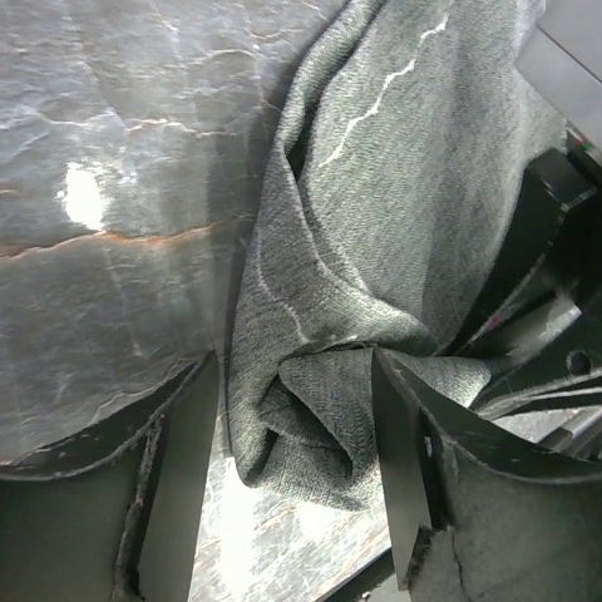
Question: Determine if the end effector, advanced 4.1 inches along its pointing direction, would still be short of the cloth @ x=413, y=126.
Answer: No.

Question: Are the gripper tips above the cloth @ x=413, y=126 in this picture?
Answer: No.

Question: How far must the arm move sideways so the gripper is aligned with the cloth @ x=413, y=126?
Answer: Right by 1.7 inches.

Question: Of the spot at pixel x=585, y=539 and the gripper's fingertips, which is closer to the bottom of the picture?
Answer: The spot at pixel x=585, y=539.

